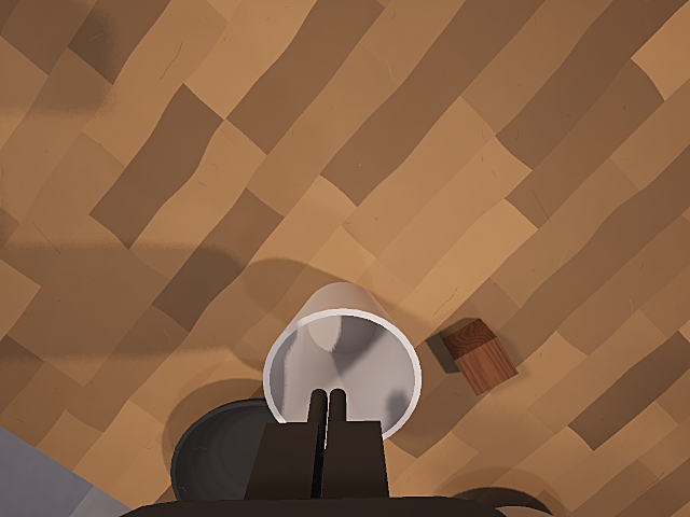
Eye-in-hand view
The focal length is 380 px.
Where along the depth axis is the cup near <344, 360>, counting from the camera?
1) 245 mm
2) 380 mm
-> 1) 245 mm
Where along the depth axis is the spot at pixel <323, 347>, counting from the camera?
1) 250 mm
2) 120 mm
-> 1) 250 mm
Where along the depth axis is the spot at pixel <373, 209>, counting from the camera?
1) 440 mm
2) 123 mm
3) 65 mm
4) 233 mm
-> 4) 233 mm
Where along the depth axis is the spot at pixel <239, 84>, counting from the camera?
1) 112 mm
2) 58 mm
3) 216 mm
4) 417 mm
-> 3) 216 mm
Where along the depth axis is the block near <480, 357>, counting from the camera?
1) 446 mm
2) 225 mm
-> 2) 225 mm
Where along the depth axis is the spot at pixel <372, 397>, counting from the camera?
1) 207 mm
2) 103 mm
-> 1) 207 mm
